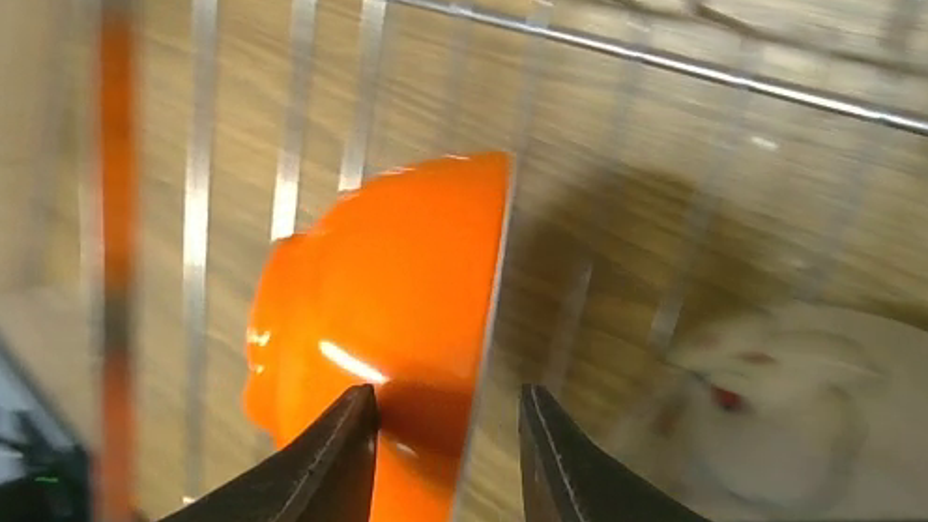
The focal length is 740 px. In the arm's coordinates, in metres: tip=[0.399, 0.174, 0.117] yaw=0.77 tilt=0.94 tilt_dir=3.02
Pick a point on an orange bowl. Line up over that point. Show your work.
Orange bowl: at (378, 296)
Spot straight below the gripper: (446, 402)
Gap right in the picture ≈ -0.019 m
Gap up in the picture ≈ 0.020 m
Picture right, in the arm's axes = (cos(yaw), sin(yaw)) = (cos(0.77), sin(0.77)) = (0.718, 0.696)
Picture up, in the arm's axes = (-sin(yaw), cos(yaw)) = (-0.696, 0.718)
Move = gap right × picture right + gap up × picture up = -0.019 × (0.718, 0.696) + 0.020 × (-0.696, 0.718) = (-0.028, 0.001) m
Goal = tip + move = (0.399, 0.174) + (-0.028, 0.001) = (0.371, 0.175) m
Length of the move = √((-0.028)² + 0.001²) = 0.028 m
Lined up before the move (within 0.02 m)? 0.028 ≥ 0.02, so no
